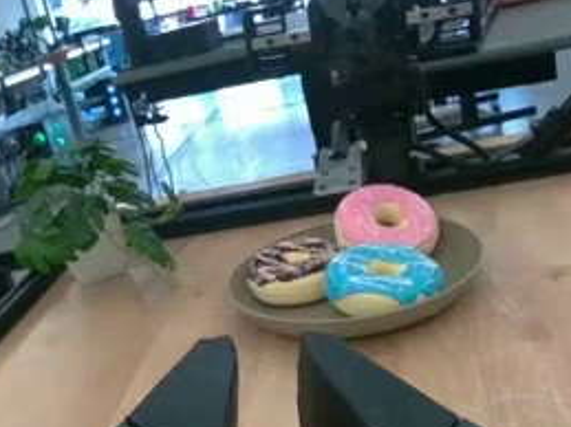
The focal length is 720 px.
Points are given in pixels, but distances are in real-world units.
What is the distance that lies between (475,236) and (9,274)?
48.4 cm

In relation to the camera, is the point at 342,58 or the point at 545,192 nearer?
the point at 342,58

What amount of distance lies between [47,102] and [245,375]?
13.926 ft

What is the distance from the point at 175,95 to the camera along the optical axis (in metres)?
1.218

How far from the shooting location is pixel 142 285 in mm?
677

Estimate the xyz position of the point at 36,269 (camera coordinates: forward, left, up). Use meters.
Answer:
(0.683, 0.248, -0.056)

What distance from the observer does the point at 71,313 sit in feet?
2.127

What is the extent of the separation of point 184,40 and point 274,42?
66.7 centimetres

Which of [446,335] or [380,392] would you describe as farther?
[446,335]

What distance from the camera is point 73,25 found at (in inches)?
181.92

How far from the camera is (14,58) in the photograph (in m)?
4.359

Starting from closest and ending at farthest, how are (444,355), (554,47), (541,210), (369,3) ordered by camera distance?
(444,355), (369,3), (541,210), (554,47)

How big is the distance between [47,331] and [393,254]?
314 millimetres

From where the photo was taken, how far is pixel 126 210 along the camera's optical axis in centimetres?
69.1

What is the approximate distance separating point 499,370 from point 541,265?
5.77 inches

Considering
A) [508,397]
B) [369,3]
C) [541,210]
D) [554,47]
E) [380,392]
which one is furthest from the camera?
[554,47]

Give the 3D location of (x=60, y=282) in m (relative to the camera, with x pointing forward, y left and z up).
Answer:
(0.730, 0.238, -0.073)

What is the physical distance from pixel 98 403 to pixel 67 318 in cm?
17.1

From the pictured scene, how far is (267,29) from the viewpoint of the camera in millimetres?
617

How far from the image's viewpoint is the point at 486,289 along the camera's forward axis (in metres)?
0.538

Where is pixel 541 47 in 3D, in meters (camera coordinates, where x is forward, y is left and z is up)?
(1.128, -0.377, 0.249)

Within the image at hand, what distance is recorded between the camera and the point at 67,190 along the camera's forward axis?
2.208ft

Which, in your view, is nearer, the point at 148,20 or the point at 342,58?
the point at 342,58
